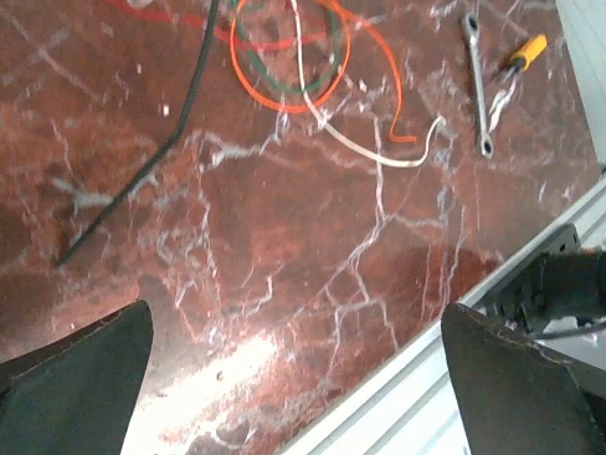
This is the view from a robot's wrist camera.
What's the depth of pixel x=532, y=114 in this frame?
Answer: 0.525 meters
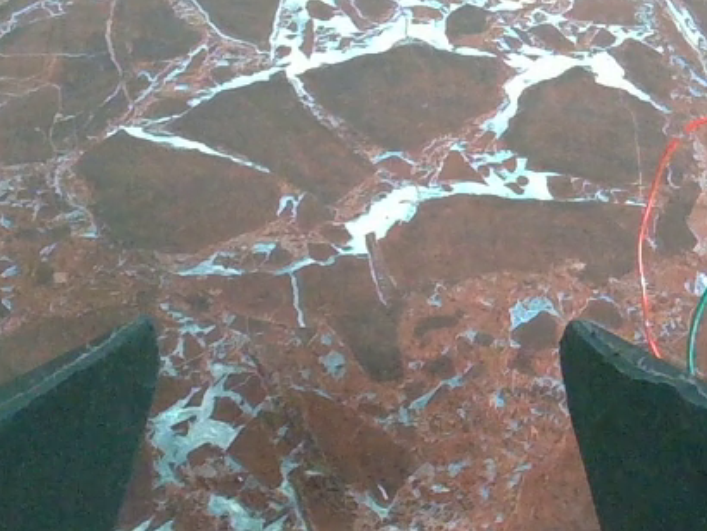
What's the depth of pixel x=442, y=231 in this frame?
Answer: 0.244 meters
